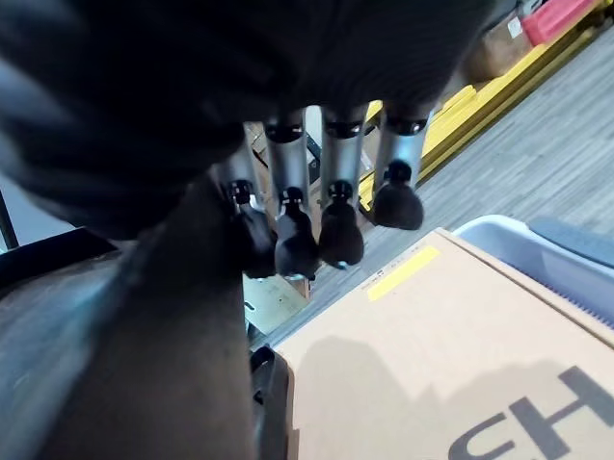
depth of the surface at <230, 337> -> Approximately 82 millimeters
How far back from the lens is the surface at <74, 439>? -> Approximately 51 millimeters
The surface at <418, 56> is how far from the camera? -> Approximately 74 millimeters
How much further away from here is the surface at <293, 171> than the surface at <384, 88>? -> Approximately 32 millimeters
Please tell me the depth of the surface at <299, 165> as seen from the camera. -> Approximately 115 millimeters
